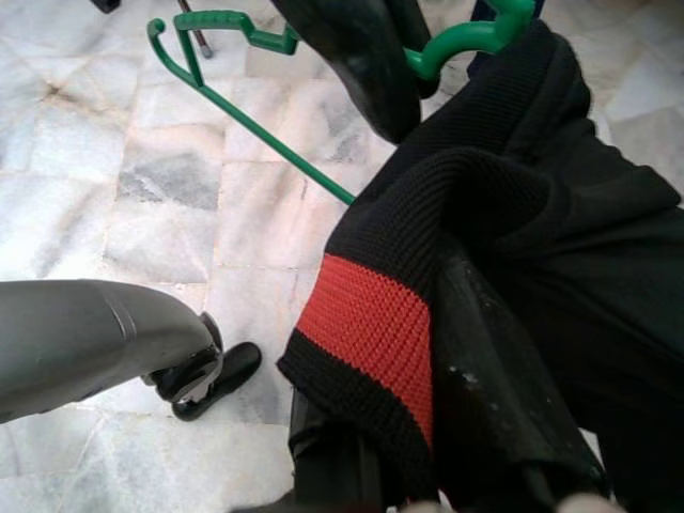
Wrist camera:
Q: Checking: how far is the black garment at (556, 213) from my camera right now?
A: 0.086 m.
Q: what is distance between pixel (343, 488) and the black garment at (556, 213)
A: 0.064 m.
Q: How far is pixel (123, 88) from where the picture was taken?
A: 1.106 m.
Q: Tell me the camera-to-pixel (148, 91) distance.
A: 1.104 m.
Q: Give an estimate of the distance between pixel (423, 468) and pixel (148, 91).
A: 1.244 m.
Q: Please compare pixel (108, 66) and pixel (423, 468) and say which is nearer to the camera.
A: Pixel (423, 468).
